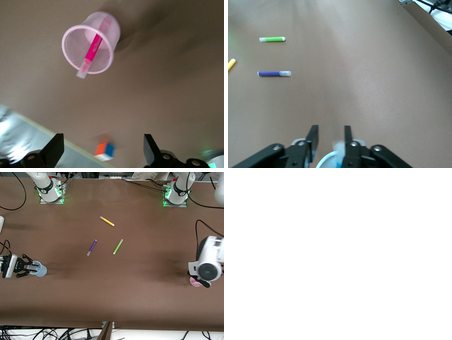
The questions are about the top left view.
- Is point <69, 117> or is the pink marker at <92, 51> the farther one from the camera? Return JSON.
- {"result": "point <69, 117>"}
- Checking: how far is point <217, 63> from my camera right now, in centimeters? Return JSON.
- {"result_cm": 29.4}
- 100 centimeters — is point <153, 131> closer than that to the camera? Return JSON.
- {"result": true}
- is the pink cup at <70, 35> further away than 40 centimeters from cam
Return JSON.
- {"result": false}
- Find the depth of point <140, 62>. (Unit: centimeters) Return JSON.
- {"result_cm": 32.9}
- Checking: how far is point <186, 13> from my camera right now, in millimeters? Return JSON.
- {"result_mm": 244}
